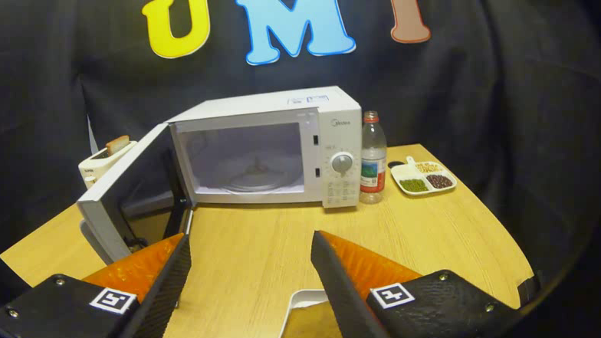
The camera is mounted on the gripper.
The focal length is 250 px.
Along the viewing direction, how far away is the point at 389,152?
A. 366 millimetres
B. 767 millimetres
B
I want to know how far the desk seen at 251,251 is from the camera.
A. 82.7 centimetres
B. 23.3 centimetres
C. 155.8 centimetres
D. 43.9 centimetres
D
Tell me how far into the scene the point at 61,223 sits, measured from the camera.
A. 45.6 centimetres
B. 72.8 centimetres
A
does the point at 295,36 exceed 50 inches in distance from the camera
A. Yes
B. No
B
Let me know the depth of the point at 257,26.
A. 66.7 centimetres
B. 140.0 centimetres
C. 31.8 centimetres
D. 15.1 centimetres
A
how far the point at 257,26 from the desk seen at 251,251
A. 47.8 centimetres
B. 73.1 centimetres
B
